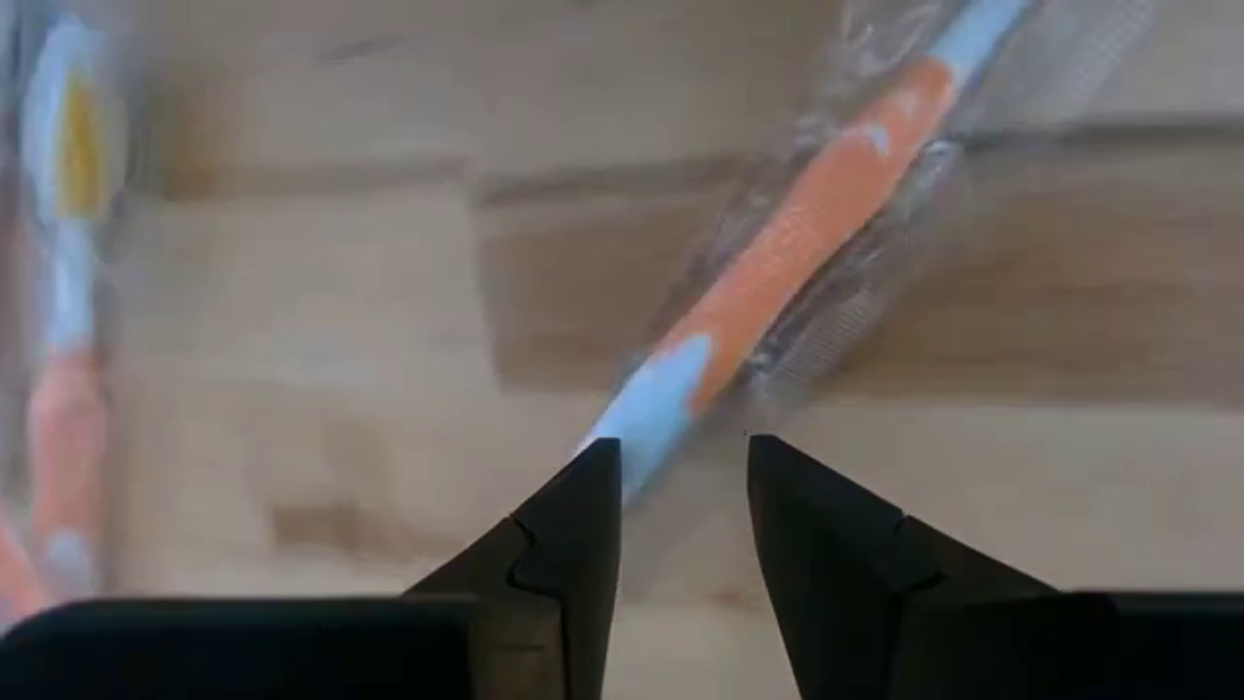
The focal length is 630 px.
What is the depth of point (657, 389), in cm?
11.0
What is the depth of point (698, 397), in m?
0.110
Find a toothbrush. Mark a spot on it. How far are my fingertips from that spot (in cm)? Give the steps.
Where the fingertips would meet: at (694, 457), depth ≈ 10.9 cm
Toothbrush: at (844, 185), depth ≈ 9.5 cm
Forward = object depth − fingertip depth = 9.5 − 10.9 = -1.4 cm
Right of the fingertips ≈ 2.1 cm
Down from the fingertips ≈ -4.3 cm
Total distance = √(forward² + right² + down²) = √((-1.4)² + 2.1² + (-4.3)²) = 5.0 cm
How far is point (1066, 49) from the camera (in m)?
0.085
